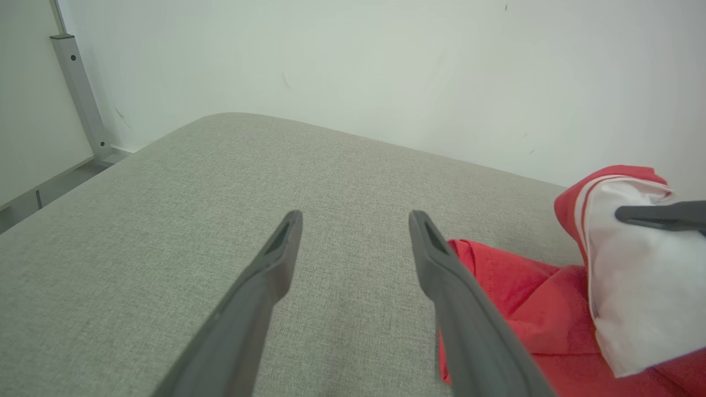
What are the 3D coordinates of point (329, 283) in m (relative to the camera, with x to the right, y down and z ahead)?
(-0.016, 0.068, 0.199)

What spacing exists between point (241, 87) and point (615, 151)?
817 millimetres

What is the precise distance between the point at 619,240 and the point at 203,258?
0.275m

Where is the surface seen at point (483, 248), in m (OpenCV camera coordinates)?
(0.106, 0.046, 0.213)

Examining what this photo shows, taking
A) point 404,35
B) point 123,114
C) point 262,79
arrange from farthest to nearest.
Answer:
point 123,114 > point 262,79 > point 404,35

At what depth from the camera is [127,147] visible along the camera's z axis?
707 mm

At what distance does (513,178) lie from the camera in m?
0.408

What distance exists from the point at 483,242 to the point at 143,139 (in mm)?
814

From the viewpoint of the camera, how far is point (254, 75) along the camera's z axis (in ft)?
1.867

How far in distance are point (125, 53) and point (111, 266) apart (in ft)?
2.054

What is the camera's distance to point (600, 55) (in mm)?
465

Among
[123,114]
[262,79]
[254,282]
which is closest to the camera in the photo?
[254,282]

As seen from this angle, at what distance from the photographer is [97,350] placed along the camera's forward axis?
143mm

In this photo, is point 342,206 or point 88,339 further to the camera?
point 342,206

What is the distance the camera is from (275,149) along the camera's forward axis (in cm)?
34.5

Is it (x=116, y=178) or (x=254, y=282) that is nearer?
(x=254, y=282)

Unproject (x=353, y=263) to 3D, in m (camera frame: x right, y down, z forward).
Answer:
(0.002, 0.058, 0.214)

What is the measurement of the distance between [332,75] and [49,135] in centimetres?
63.4

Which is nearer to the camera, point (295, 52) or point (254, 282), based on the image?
point (254, 282)

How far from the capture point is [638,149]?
0.539 m

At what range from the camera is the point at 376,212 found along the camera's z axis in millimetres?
267

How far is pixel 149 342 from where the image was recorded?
15.2cm

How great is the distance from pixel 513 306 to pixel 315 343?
5.61 inches
